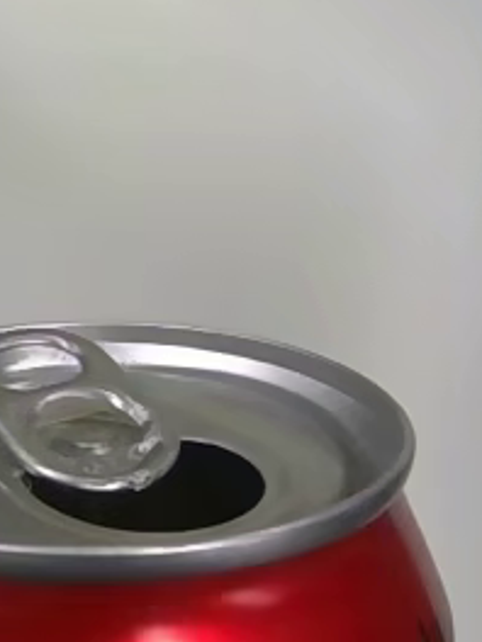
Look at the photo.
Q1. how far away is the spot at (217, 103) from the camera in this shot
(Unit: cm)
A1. around 40.9 centimetres

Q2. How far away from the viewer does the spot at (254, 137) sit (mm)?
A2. around 407 millimetres

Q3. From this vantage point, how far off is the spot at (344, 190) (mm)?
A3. around 406 millimetres

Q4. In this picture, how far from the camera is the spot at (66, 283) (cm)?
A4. around 36.5 centimetres

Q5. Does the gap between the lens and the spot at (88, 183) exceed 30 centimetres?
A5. yes

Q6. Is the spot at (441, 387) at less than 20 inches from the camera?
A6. yes

